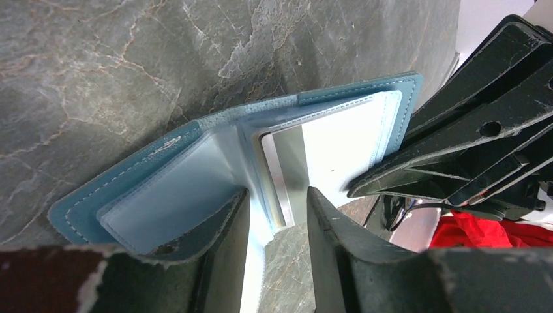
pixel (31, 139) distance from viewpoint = 8.1 cm
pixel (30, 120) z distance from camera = 8.0 cm
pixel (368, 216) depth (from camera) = 34.2 cm
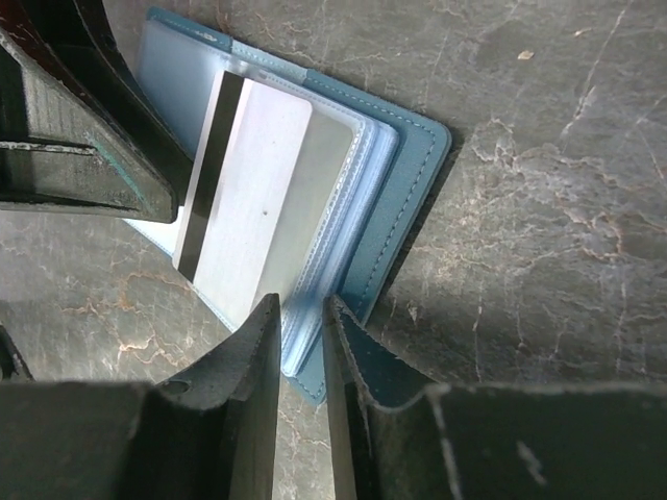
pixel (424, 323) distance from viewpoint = 13.6 cm
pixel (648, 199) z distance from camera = 10.2 cm
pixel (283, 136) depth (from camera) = 15.2 cm
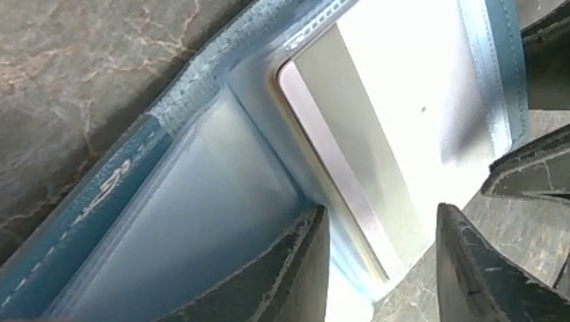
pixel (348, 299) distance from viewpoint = 16.6 cm
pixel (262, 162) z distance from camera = 12.7 cm
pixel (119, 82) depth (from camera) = 10.8 cm
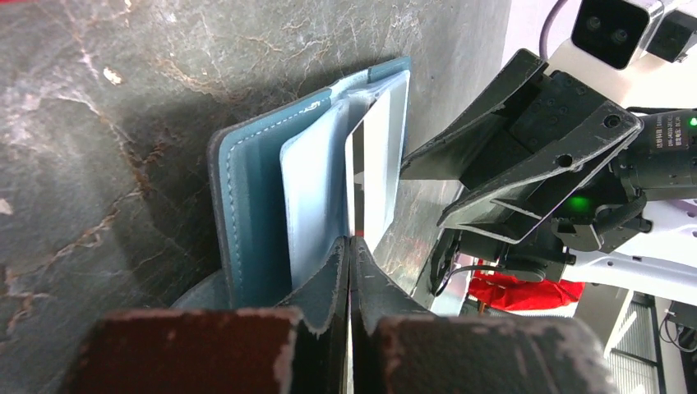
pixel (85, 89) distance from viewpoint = 6.9 cm
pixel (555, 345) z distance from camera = 3.1 cm
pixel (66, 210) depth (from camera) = 7.1 cm
